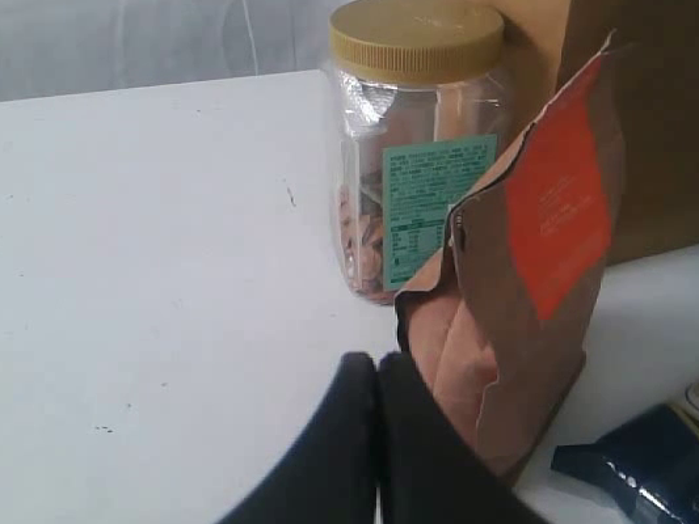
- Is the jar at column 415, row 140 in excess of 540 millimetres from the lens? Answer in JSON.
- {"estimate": false}
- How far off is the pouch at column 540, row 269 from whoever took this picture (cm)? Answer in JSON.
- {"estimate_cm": 24.1}
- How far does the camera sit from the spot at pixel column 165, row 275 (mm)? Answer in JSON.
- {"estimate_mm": 427}
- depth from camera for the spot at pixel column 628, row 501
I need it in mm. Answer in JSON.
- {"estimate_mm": 270}
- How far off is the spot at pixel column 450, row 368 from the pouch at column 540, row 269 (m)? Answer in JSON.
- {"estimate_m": 0.051}
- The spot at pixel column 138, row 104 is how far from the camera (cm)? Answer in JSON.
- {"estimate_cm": 65.4}
